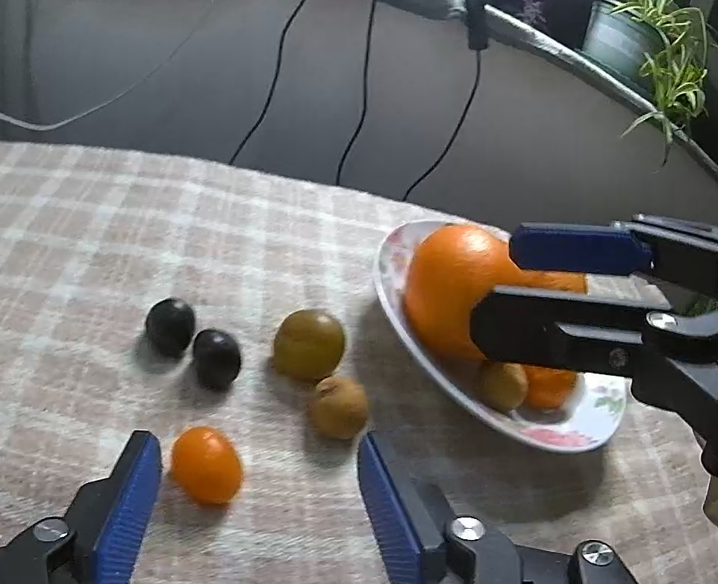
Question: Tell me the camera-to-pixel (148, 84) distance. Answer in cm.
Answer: 40.7

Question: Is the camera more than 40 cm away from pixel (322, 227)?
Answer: No

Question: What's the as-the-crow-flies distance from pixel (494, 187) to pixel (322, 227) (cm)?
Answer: 31.4

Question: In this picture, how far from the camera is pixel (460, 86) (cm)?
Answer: 45.9

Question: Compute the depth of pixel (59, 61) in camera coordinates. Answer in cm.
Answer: 36.9

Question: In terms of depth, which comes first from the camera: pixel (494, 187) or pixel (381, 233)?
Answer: pixel (381, 233)

